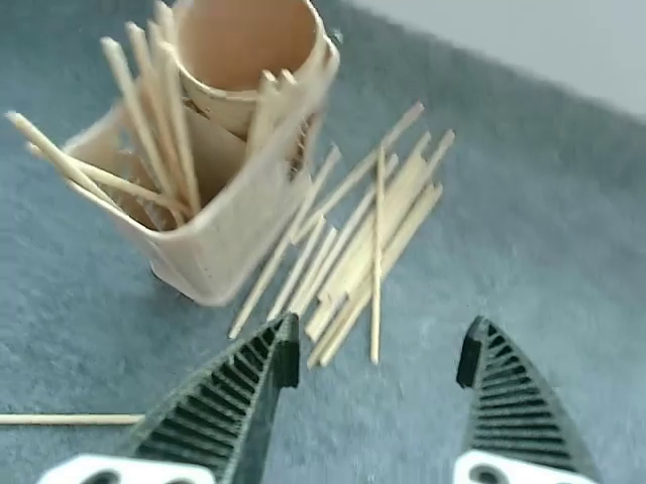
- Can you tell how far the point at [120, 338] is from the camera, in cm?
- 33.7 cm
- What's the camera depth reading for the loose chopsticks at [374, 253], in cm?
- 38.8 cm
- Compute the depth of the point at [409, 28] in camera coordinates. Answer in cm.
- 49.7 cm
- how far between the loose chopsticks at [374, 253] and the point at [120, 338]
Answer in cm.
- 20.8 cm
